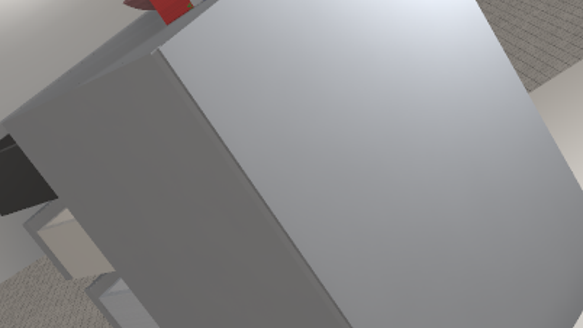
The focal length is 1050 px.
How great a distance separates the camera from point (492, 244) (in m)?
0.97

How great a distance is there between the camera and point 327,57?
0.88 m

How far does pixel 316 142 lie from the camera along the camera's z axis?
2.797 feet

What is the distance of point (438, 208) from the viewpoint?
3.059ft

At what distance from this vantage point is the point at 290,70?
0.85 m

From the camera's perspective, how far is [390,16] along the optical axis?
0.94 metres

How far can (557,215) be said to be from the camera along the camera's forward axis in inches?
41.11

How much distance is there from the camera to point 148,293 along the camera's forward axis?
0.99 meters

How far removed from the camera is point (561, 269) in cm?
103.4
